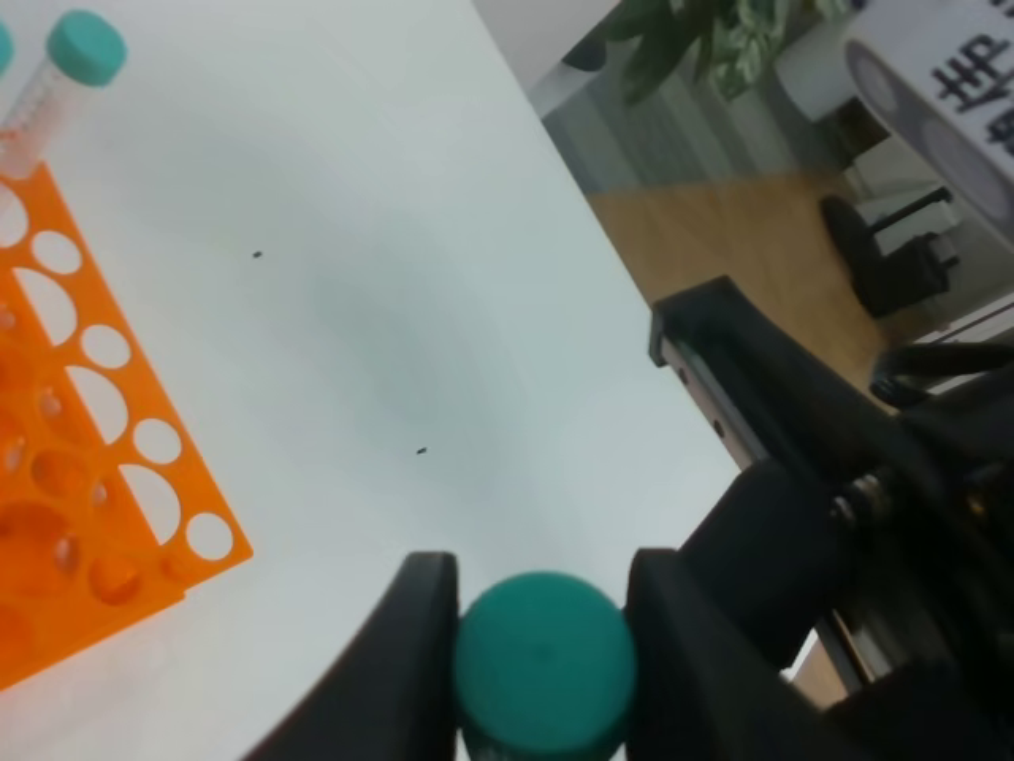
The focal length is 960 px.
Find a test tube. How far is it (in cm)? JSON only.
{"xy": [86, 51], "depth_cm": 28.8}
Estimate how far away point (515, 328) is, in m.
0.600
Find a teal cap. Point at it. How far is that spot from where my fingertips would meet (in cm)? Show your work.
Where the fingertips would meet: pixel (542, 620), depth ≈ 12.4 cm
Teal cap: pixel (544, 650), depth ≈ 10.8 cm
Ahead = object depth − fingertip depth = 10.8 − 12.4 = -1.6 cm
Right of the fingertips ≈ 0.0 cm
Down from the fingertips ≈ -0.1 cm
Distance = √(ahead² + right² + down²) = √((-1.6)² + 0.0² + (-0.1)²) = 1.6 cm
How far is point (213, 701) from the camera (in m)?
0.350
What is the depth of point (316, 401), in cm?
45.1
